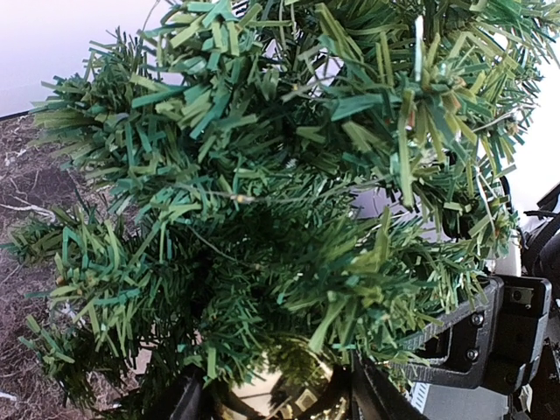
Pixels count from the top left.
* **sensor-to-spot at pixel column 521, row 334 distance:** 4.7 inches
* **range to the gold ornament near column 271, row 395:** 2.8 inches
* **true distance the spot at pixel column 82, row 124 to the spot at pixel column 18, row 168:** 14.8 inches
